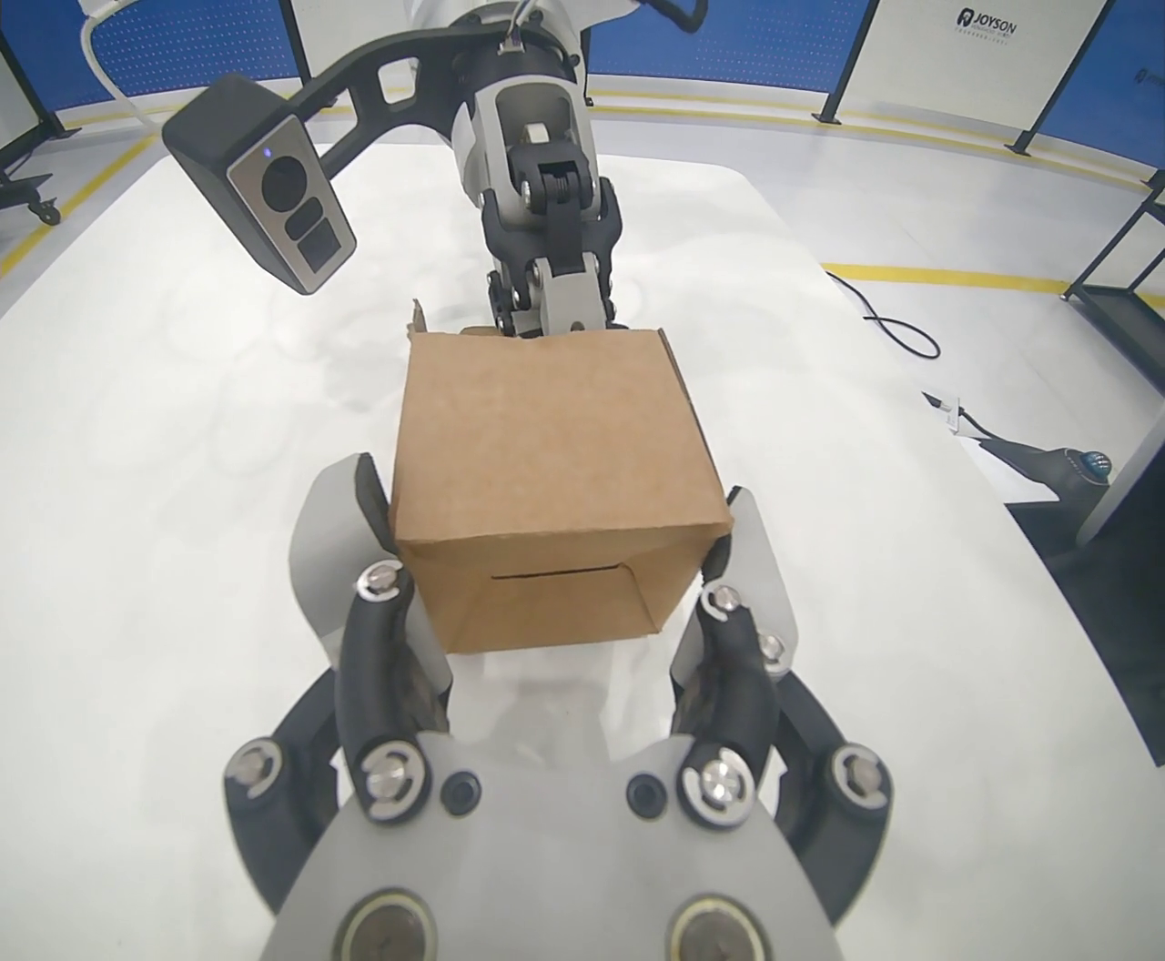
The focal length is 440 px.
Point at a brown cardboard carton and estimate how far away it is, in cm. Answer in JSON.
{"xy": [560, 505], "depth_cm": 10.5}
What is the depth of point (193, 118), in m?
0.117
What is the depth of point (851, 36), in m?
2.139
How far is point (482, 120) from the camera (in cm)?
14.1
